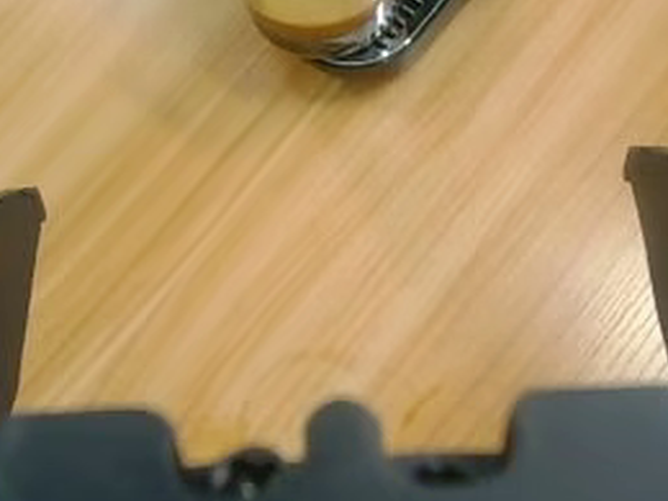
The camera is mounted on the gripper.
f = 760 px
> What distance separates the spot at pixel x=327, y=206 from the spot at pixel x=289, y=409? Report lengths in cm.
~8.3cm
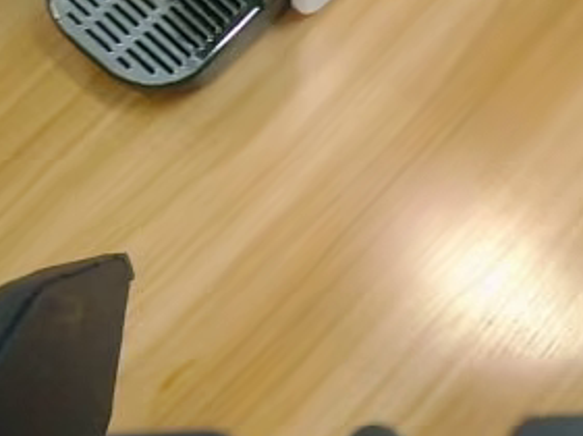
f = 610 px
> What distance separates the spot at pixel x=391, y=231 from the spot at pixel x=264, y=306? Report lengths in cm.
~7.6cm
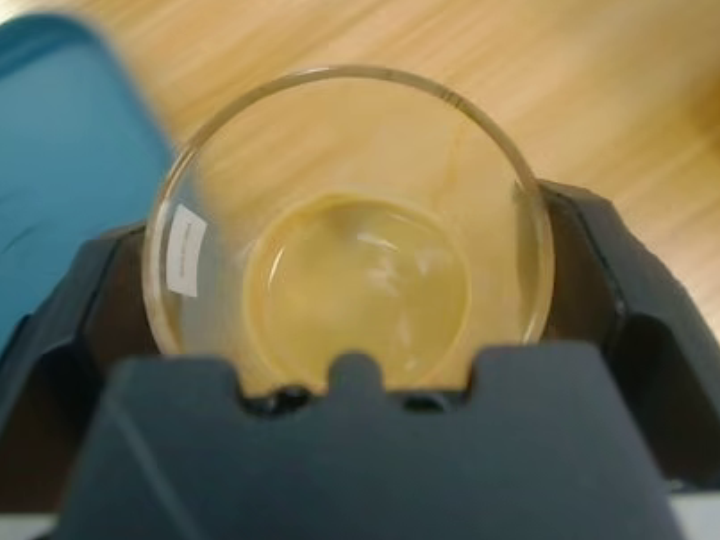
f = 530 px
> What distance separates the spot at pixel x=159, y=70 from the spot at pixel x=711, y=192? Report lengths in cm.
~23.3cm
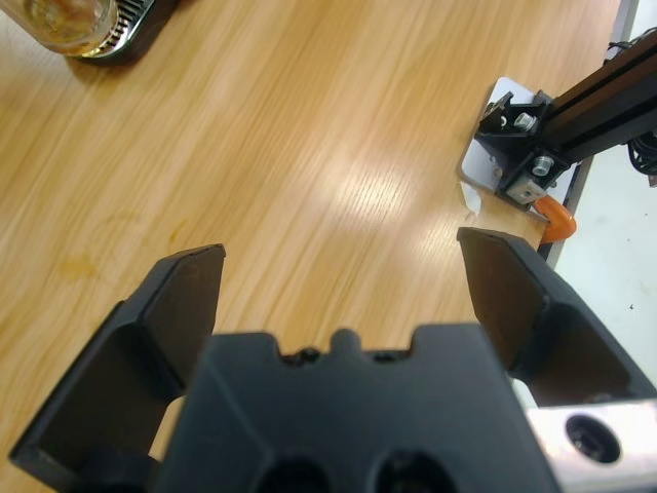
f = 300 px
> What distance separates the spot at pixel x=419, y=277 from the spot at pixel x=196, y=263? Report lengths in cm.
~21.3cm
